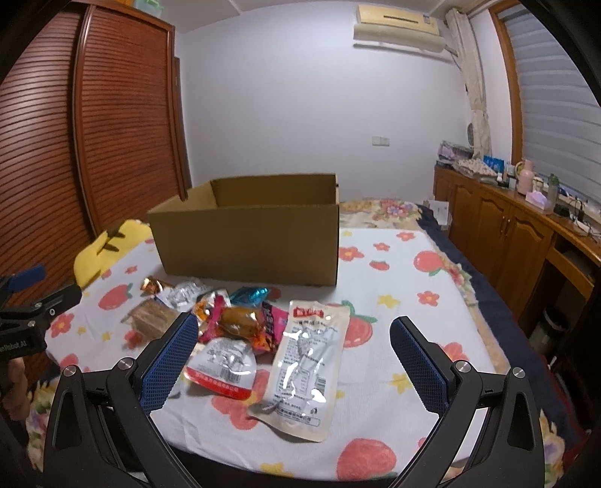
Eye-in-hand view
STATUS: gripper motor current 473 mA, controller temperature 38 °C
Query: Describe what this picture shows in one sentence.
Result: A gripper faces a pile of packaged snacks and an open cardboard box on a strawberry-patterned cloth in a room with wooden furniture.
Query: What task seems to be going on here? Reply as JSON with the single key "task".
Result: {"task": "packing the snack packages into the cardboard box"}
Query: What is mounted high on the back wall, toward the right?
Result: An air conditioner
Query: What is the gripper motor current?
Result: The gripper motor current is 473 mA.
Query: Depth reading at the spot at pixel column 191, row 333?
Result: 94 millimeters.
